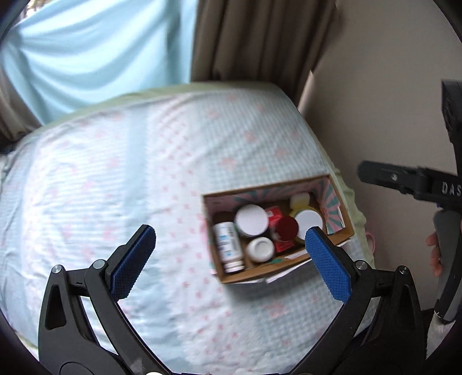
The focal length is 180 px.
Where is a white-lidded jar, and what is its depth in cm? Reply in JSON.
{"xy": [251, 221], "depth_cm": 37.2}
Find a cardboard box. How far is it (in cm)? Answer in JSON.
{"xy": [277, 272], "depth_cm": 29.1}
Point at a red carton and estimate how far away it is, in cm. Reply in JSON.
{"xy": [274, 215], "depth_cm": 39.8}
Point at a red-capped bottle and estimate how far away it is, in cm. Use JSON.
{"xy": [287, 228], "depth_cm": 34.4}
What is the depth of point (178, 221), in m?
0.409
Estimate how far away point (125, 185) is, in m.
0.433
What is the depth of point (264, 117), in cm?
62.5
